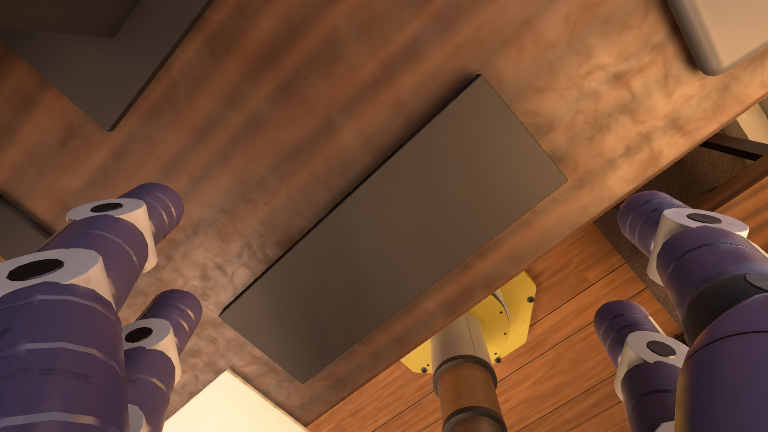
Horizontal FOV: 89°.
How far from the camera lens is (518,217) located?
1.547 feet

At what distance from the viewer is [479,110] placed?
429mm

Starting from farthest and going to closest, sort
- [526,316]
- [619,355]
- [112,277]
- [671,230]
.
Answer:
[526,316] → [619,355] → [671,230] → [112,277]

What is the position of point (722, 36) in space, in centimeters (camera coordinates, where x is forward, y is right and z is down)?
(38.6, 33.2, -17.6)

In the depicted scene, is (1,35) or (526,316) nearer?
(1,35)

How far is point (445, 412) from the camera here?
3.102ft

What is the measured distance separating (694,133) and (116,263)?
0.556 meters

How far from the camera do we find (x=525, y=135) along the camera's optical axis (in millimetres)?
437

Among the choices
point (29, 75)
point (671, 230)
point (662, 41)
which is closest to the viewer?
point (671, 230)

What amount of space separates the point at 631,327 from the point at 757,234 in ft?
3.121

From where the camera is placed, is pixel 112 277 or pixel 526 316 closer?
pixel 112 277

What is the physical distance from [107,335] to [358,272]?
1.387 feet

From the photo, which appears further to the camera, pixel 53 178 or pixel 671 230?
pixel 53 178

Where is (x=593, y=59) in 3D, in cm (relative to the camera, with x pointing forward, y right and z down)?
(42.6, 22.7, -16.9)

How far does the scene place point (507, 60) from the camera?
0.430m

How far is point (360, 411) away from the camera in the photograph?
5.359 feet

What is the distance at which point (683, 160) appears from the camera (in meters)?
1.199

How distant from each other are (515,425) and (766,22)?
1635mm

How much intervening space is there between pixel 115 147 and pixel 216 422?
44.7 cm

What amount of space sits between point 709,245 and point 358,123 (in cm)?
38.1

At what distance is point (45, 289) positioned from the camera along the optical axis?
0.092m

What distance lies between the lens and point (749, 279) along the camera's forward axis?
0.100 meters

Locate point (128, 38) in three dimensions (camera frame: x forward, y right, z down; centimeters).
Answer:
(42.9, -27.8, -19.3)
